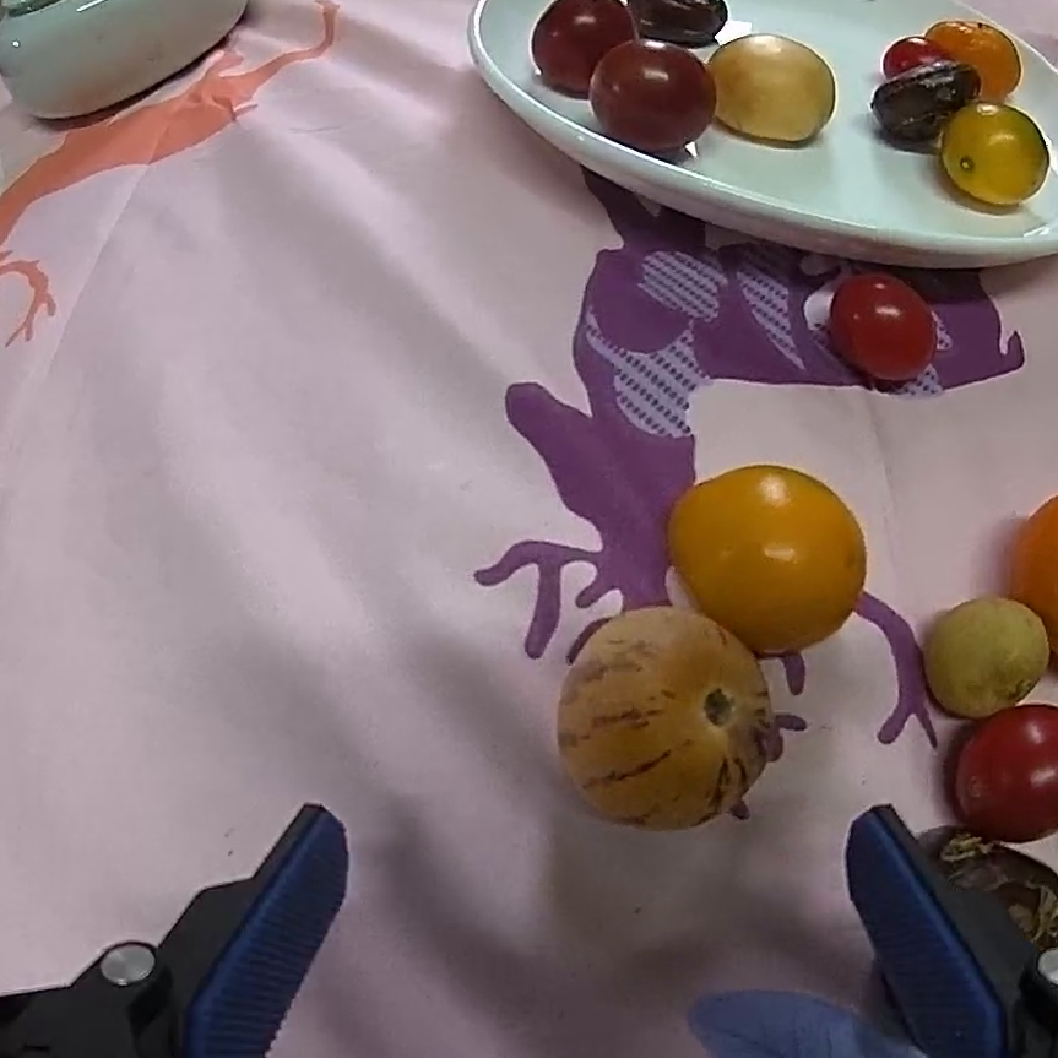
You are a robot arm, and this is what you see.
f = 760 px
Not the length, the width: how wide is the striped melon-like fruit at (666, 709)?

approximately 40 mm

In terms of depth, which comes first from the camera: the pink cloth at (210, 460) or the striped melon-like fruit at (666, 709)?

the striped melon-like fruit

